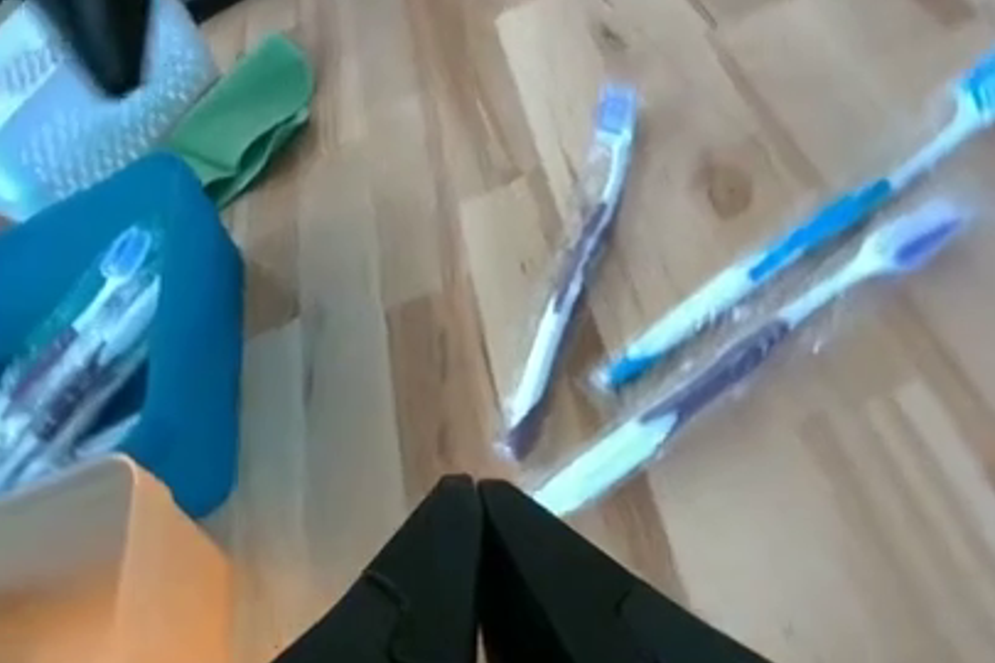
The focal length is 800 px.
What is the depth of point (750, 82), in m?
0.34
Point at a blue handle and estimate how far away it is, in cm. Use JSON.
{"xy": [863, 202], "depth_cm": 27.9}
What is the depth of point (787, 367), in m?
0.26
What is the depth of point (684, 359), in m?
0.28
